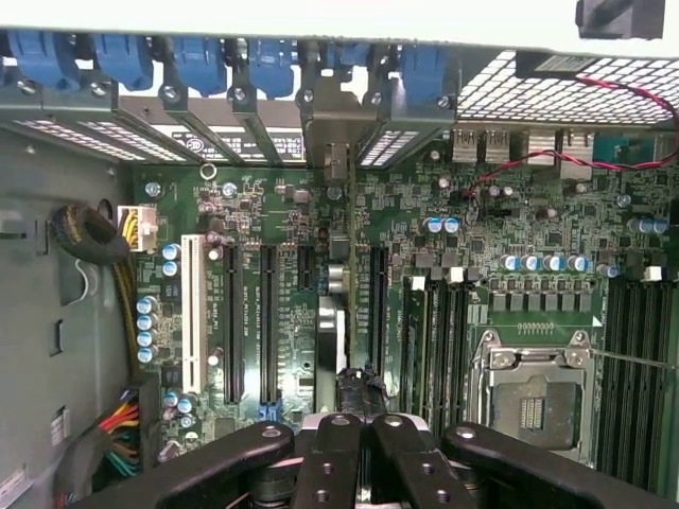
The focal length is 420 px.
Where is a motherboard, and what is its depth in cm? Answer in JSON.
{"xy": [480, 294], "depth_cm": 24.3}
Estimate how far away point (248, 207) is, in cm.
23.2
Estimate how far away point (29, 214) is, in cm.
15.7
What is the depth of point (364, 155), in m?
0.192
